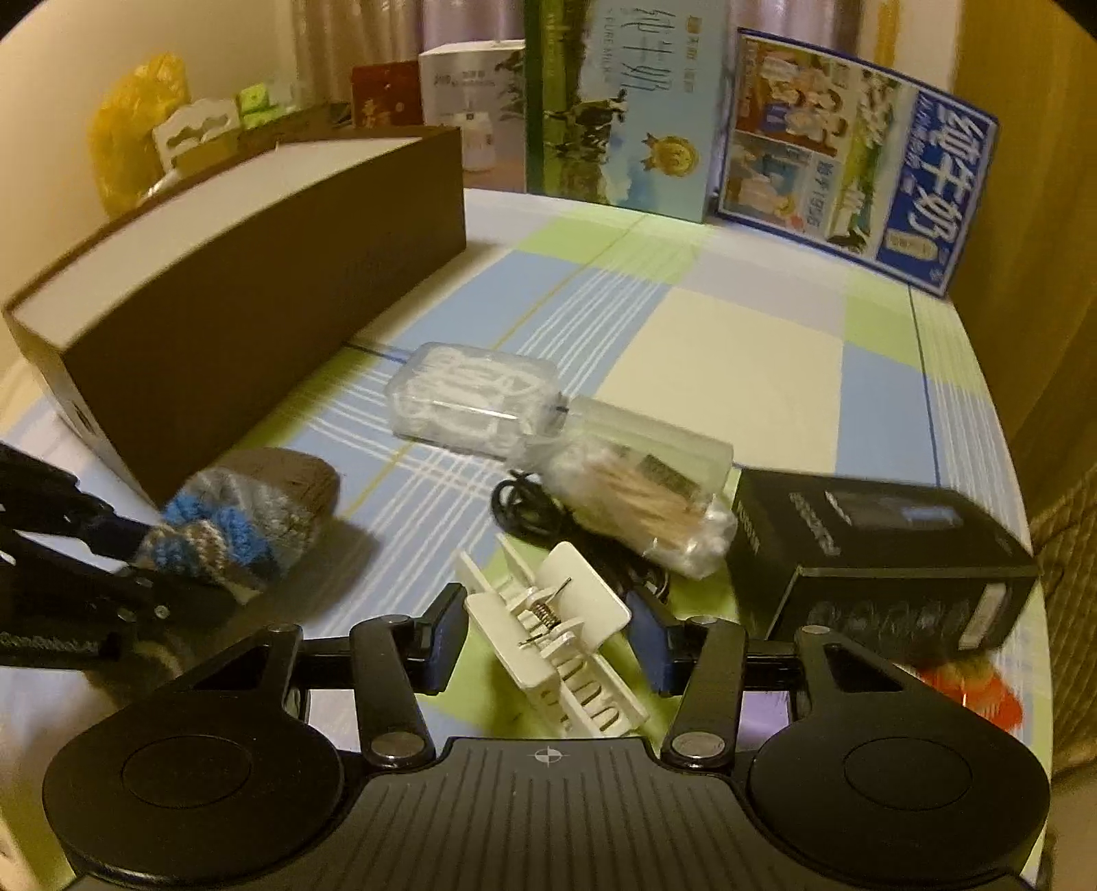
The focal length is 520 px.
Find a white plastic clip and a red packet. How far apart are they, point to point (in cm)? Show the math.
White plastic clip: pixel (546, 623), depth ≈ 14.3 cm
Red packet: pixel (386, 97), depth ≈ 48.0 cm
Offset in the image plane ≈ 53.7 cm
Depth offset = 48.0 − 14.3 = 33.7 cm
Straight-line distance = √(offset in the image plane² + depth offset²) = √(53.7² + 33.7²) = 63.4 cm
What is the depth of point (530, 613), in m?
0.145
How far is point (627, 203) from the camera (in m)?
0.486
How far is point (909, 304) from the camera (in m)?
0.390
